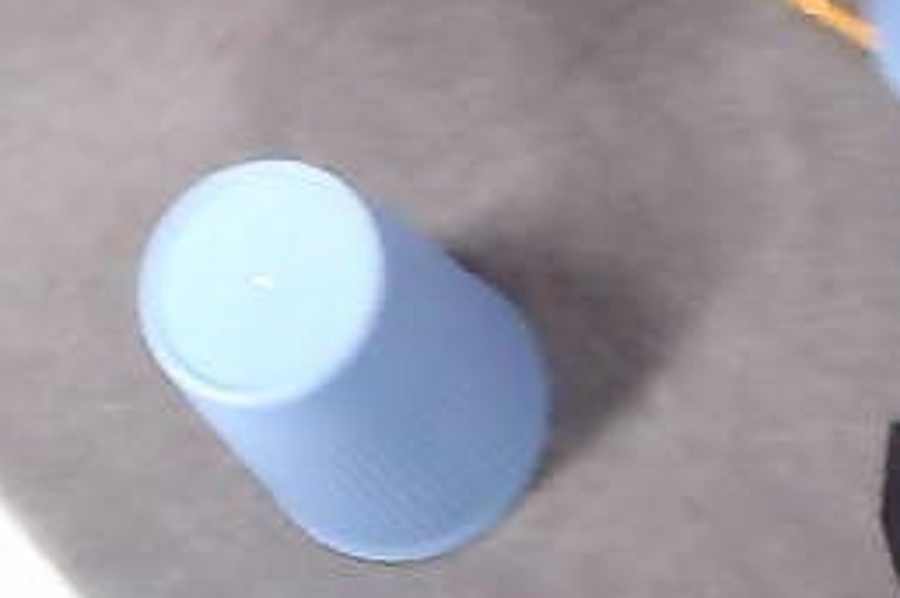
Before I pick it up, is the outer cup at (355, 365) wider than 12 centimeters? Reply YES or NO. NO
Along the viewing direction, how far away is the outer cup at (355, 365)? 32.4 centimeters
